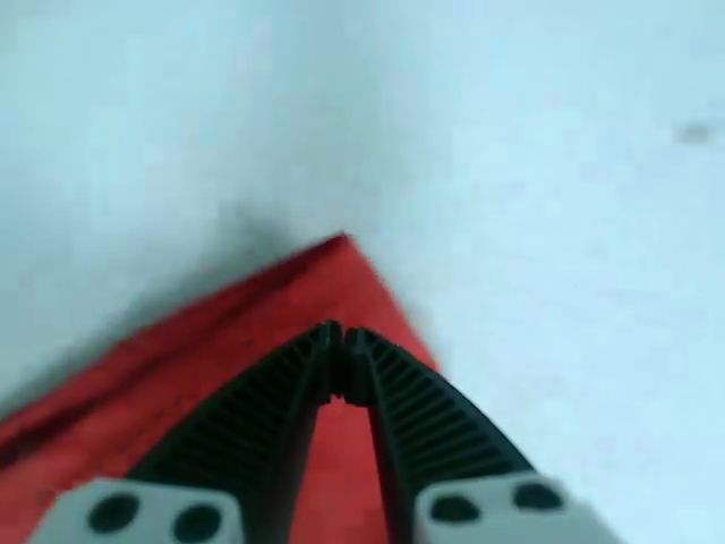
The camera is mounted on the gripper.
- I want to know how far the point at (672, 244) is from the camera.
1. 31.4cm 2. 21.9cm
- 2
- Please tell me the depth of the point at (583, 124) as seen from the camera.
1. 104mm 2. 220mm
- 2
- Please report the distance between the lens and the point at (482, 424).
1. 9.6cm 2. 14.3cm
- 1
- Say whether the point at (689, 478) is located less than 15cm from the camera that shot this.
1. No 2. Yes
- 1
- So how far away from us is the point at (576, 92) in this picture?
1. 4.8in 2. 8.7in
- 2
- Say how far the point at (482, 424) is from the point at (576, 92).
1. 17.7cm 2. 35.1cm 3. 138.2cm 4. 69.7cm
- 1
